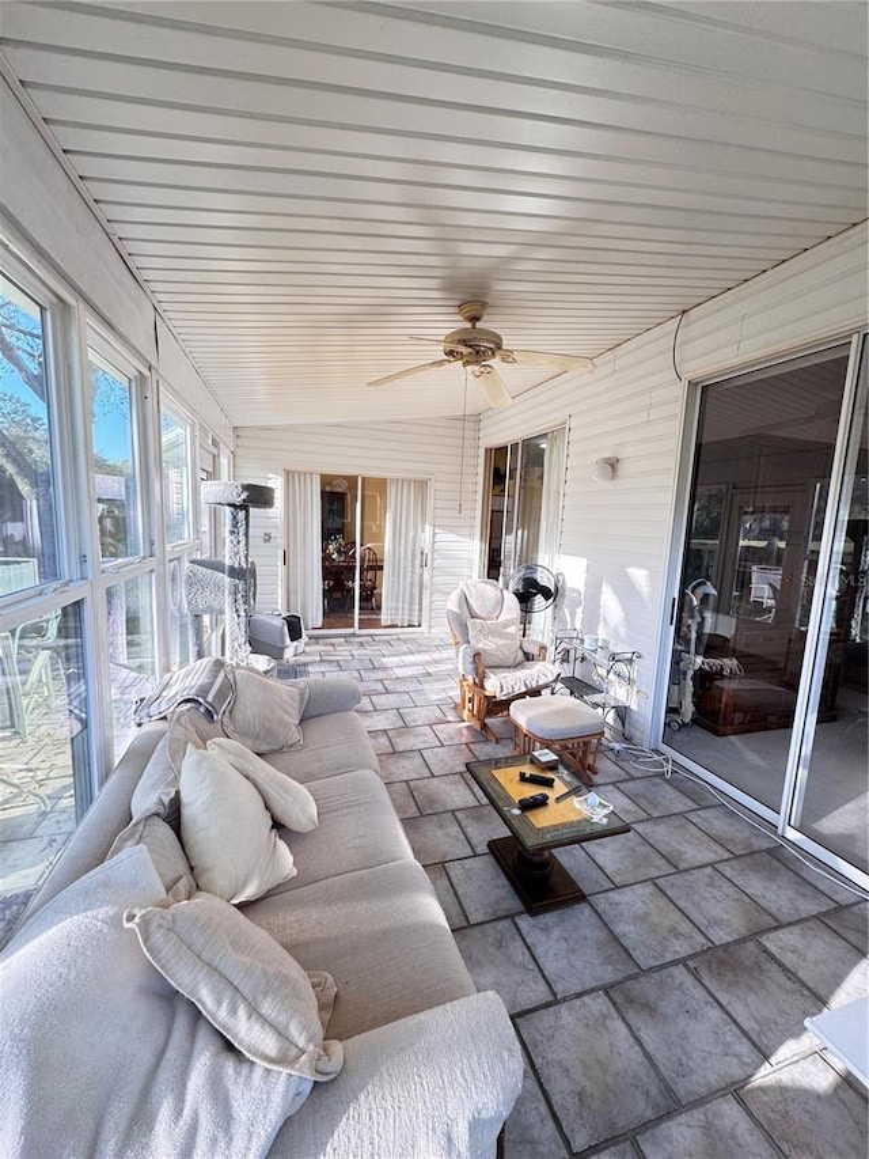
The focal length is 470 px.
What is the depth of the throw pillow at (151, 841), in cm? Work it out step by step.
Opposite edges: (115, 841), (194, 885)
Physical size: about 24.1 cm
Size in the image = sqrt((194 - 115)^2 + (885 - 841)^2) = 90 px
Depth = focal length * physical size / size in the image = 470 * 24.1 / 90 = 125.9 cm
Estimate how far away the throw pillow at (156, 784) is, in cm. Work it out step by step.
Opposite edges: (166, 734), (160, 818)
Physical size: about 25.7 cm
Size in the image = sqrt((166 - 160)^2 + (818 - 734)^2) = 84 px
Depth = focal length * physical size / size in the image = 470 * 25.7 / 84 = 143.8 cm
